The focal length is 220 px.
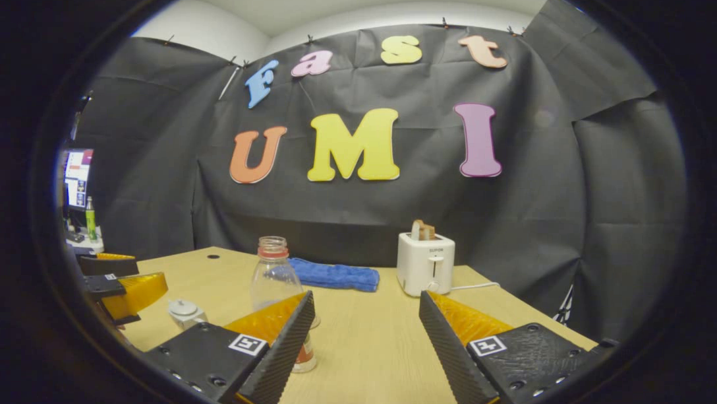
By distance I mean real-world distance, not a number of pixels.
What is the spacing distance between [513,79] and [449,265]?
89.1 centimetres

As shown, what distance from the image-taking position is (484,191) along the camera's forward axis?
620 millimetres

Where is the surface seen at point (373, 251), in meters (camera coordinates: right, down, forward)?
(0.056, 0.208, 0.756)

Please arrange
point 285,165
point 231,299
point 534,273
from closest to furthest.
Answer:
point 231,299, point 534,273, point 285,165

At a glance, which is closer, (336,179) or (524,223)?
(524,223)

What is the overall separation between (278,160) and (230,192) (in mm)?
345

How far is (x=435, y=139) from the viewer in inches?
27.26

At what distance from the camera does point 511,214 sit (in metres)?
0.582

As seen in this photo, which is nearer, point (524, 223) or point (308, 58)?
point (524, 223)

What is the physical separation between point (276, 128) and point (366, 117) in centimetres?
47.1

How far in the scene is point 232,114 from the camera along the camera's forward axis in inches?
43.23

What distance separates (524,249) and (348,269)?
628 millimetres

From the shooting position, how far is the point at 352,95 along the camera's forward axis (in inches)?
32.91

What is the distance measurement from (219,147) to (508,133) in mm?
1482

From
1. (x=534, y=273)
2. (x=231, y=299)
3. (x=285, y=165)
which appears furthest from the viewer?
(x=285, y=165)

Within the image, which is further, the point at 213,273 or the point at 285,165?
the point at 285,165

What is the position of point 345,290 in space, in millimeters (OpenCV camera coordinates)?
(-39, 283, 548)

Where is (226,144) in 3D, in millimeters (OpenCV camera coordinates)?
(-803, -386, 1053)

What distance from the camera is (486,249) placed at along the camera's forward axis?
62.8 cm

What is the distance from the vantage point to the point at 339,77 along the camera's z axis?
0.873 meters

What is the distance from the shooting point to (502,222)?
59.8 cm

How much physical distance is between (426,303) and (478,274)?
626 millimetres

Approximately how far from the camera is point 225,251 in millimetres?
841
